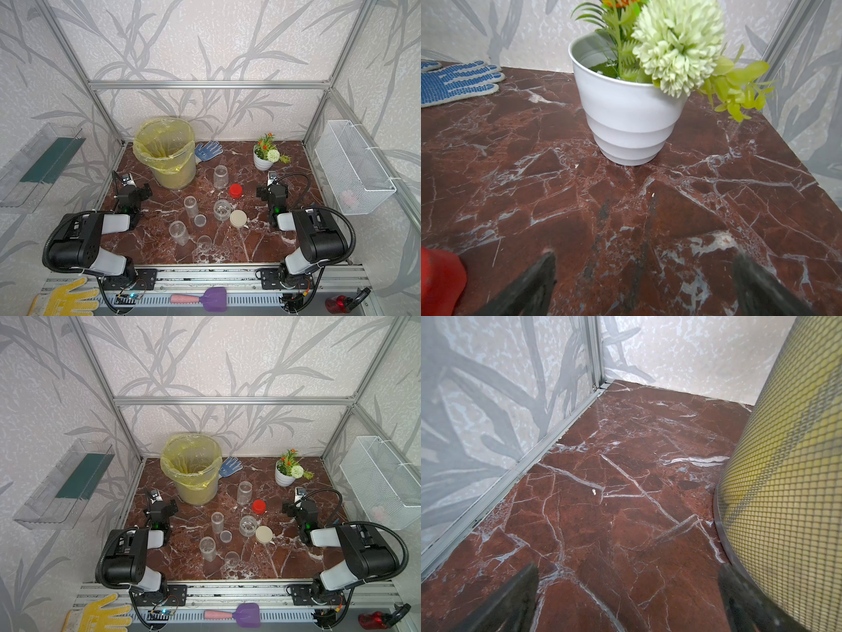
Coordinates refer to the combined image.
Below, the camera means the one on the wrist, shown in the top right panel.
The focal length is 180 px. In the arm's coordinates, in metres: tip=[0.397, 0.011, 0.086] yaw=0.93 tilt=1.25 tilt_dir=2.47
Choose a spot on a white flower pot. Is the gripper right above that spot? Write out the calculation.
White flower pot: pixel (628, 120)
Going straight down, the gripper lands at: (633, 292)
Error right in the image ≈ -0.016 m
Error up in the image ≈ 0.109 m
Image right, in the arm's axes = (cos(yaw), sin(yaw)) = (cos(0.93), sin(0.93)) = (0.598, 0.802)
Image up, in the arm's axes = (-sin(yaw), cos(yaw)) = (-0.802, 0.598)
Move = error right × image right + error up × image up = -0.016 × (0.598, 0.802) + 0.109 × (-0.802, 0.598) = (-0.097, 0.052) m
New position = tip + move = (0.397, 0.011) + (-0.097, 0.052) = (0.300, 0.063) m
Length of the move = √((-0.097)² + 0.052²) = 0.110 m
Lined up (within 0.02 m)? 0.110 ≥ 0.02, so no
